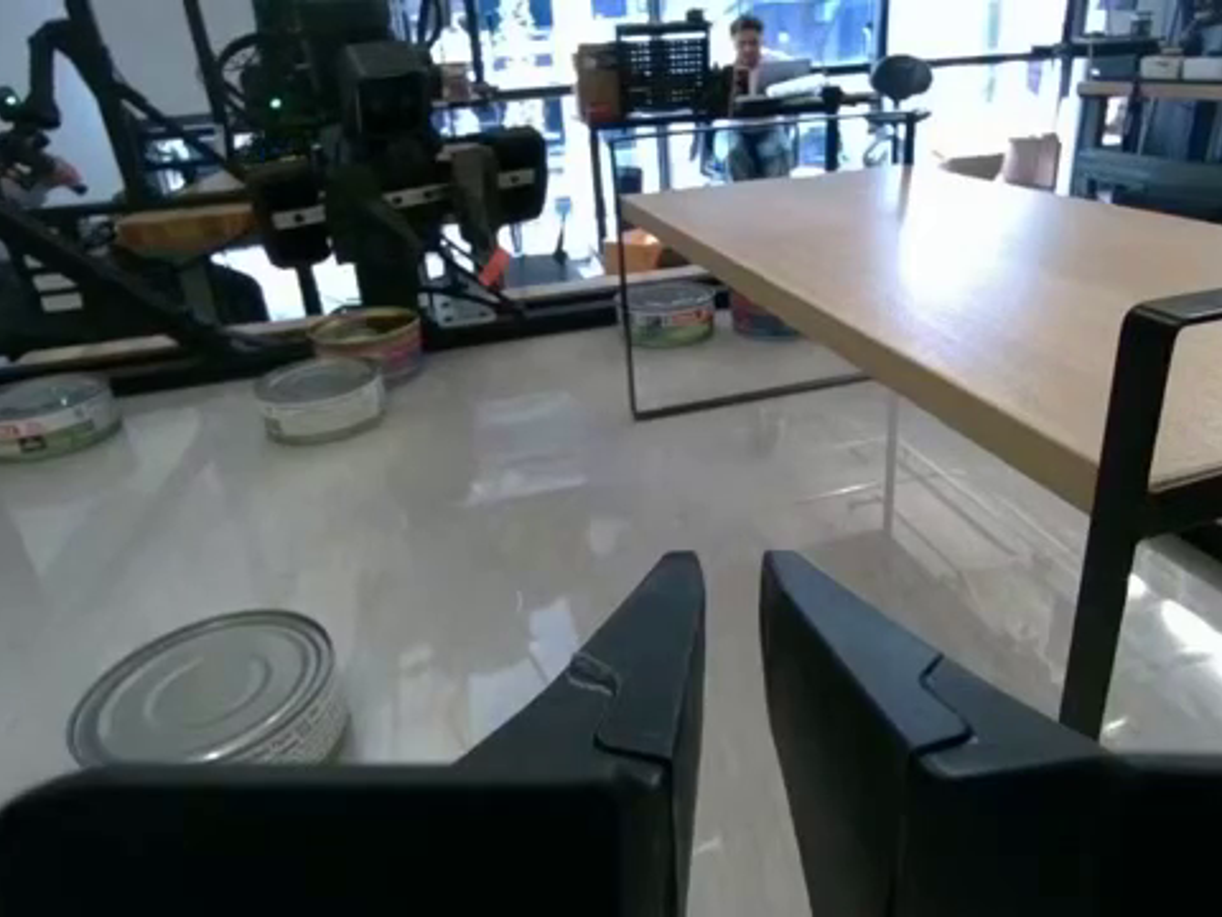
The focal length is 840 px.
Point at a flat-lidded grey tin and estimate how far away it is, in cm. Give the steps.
Location: (217, 696)
Opposite edges: (89, 689), (334, 687)
Apparent span = sqrt((334 - 89)**2 + (689 - 687)**2) = 245 px
Physical span ~ 8.5 cm
Depth = focal length * physical span / apparent span = 840 * 8.5 / 245 = 29.1 cm
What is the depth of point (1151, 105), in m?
2.933
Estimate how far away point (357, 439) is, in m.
0.562
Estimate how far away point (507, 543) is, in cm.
43.1
